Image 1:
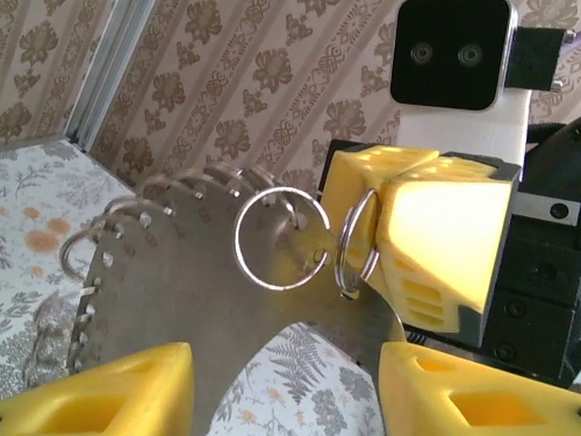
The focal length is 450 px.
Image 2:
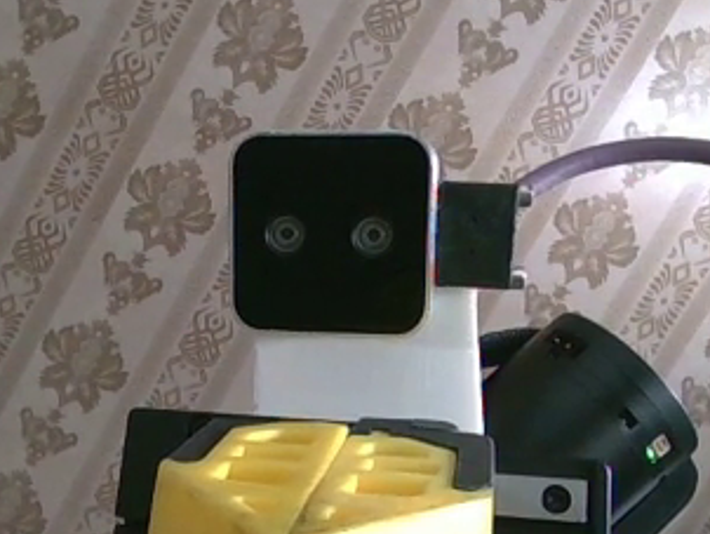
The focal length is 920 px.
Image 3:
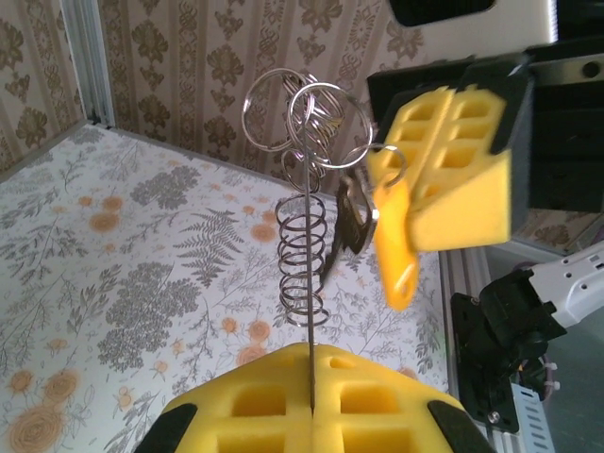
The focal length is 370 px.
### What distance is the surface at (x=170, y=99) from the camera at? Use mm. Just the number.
718

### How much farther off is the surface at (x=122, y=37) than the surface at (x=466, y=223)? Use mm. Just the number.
534

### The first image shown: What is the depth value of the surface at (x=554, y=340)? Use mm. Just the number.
151

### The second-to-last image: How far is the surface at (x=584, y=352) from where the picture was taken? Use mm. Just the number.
263

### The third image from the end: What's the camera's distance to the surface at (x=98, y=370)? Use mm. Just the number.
78

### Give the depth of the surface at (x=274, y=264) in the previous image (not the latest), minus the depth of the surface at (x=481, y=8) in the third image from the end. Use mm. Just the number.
34

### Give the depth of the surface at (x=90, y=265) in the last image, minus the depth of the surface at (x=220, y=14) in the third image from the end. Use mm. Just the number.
-217

